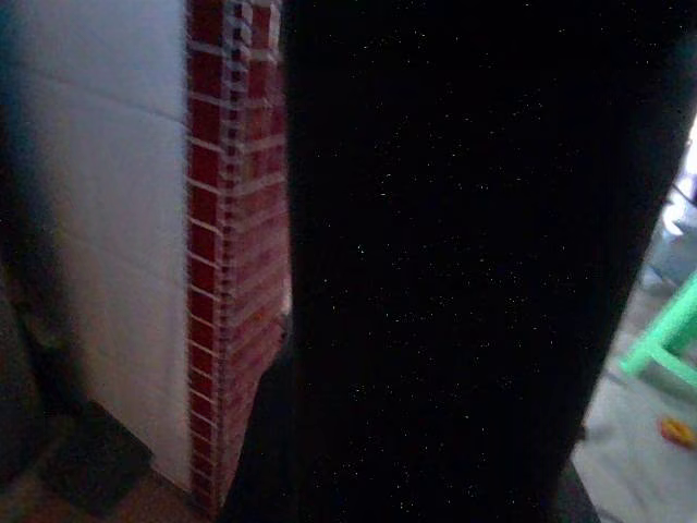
### What is the depth value of the spot at pixel (176,321)? Roughly is fine.
about 61 cm

### Compute the depth of the spot at pixel (376,150) in camera coordinates. Roughly is fine.
about 6 cm

### From the spot at pixel (176,321), how far is the spot at pixel (376,150)? Roughly is fine.
about 61 cm

